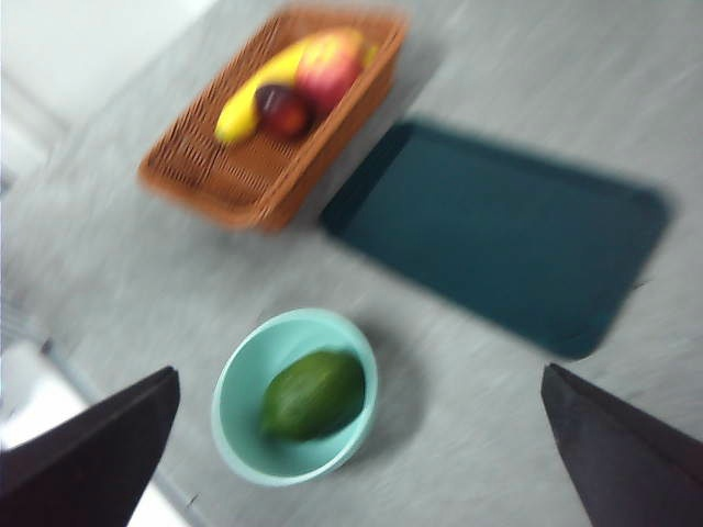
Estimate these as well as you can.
Locate a brown wicker basket and estimate the distance from the camera (m). (276, 118), 0.518 m
closest to cam between the spot at pixel (129, 55) and the spot at pixel (254, 131)? The spot at pixel (254, 131)
Find the depth of the grey bench near (132, 253). Measure in m. 0.555 m
Locate a pale teal bowl with one point. (246, 397)
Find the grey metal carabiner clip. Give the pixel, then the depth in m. Not in frame
Point to a dark teal tray. (500, 233)
Work out how much farther the spot at pixel (320, 156) lies from the camera than the spot at pixel (606, 452) does. Measure in m. 0.400 m
